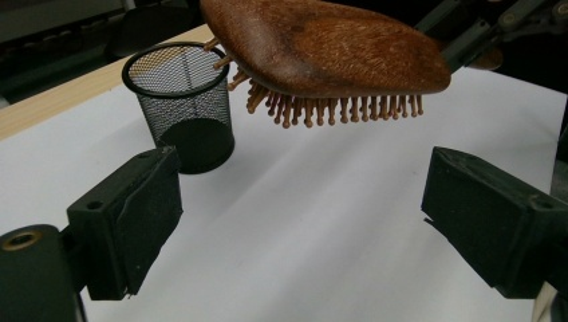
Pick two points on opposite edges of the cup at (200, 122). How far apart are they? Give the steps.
Actual size ≈ 12.6 cm
Endpoints: (162, 46), (221, 164)
Size in pixels = √((221 − 162)² + (164 − 46)²) = 132 px
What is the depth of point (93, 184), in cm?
28.3
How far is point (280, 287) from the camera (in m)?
0.226
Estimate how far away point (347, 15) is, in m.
0.137
